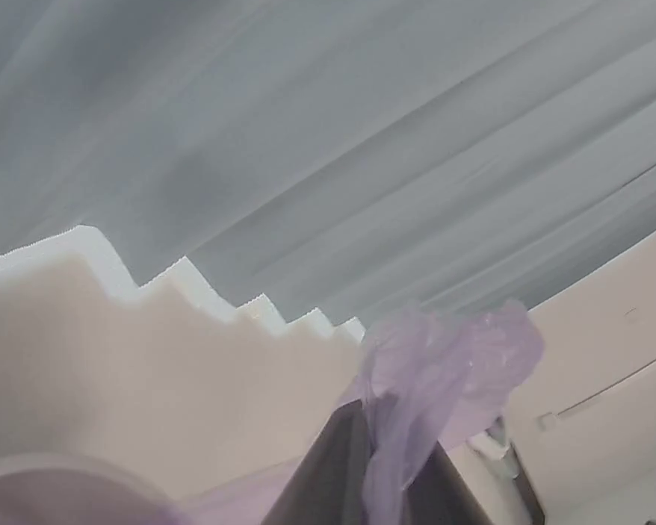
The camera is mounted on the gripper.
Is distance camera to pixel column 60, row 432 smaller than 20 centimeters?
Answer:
Nope.
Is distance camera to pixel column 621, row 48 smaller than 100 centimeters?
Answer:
Yep.
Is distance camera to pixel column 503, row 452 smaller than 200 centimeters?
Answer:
Yep.
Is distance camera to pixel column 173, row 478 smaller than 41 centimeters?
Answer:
Nope.
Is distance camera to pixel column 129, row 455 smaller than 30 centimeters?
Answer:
Nope.
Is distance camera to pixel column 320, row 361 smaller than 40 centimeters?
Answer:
Nope.
